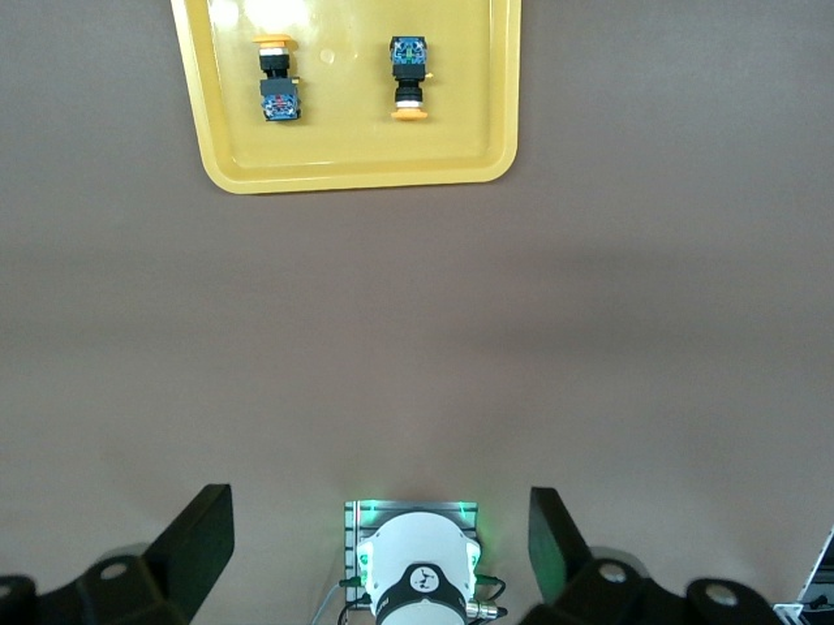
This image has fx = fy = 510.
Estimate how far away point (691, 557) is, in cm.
81.4
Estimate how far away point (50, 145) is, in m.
0.544
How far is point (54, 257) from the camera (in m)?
0.590
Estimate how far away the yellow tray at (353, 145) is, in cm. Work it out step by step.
Physical size ≈ 33.5 cm
Opposite edges: (189, 97), (517, 97)
Size in the image = 517 - 189 = 328 px
Distance from the camera = focal length * physical size / size in the image = 510 * 33.5 / 328 = 52.1 cm
